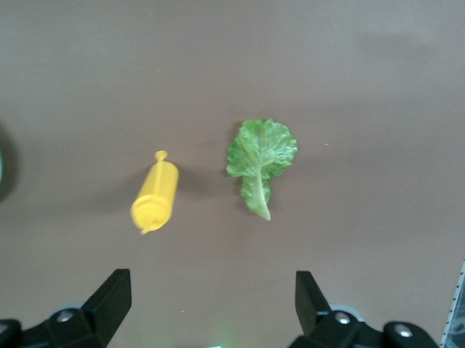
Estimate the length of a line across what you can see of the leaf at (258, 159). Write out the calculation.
Physical size ≈ 14.1 cm
Opposite edges: (243, 198), (273, 121)
Apparent size = √((273 − 243)² + (198 − 121)²) = 83 px
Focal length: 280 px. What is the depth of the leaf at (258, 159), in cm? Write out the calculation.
Distance from the camera = focal length × physical size ÷ apparent size = 280 × 14.1 ÷ 83 = 47.6 cm
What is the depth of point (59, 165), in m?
0.46
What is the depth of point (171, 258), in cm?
54.6
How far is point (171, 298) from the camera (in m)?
0.58
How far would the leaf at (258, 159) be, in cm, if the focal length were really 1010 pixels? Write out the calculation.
Distance from the camera = focal length × physical size ÷ apparent size = 1010 × 14.1 ÷ 83 = 171.6 cm
